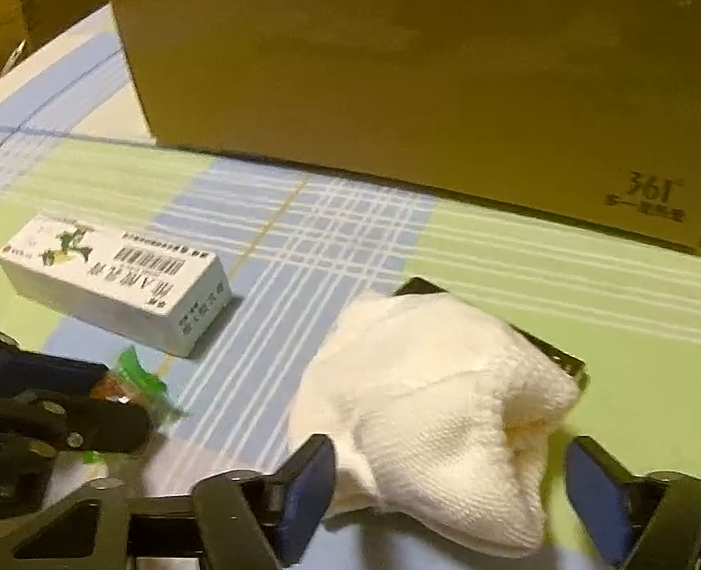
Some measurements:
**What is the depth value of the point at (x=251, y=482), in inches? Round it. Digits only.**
4

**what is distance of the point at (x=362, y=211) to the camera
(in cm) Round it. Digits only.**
30

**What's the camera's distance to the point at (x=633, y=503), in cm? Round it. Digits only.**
9

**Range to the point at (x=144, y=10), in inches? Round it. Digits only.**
12

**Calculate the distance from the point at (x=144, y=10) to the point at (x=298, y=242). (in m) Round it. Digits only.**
0.16

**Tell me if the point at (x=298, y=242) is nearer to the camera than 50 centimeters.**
yes

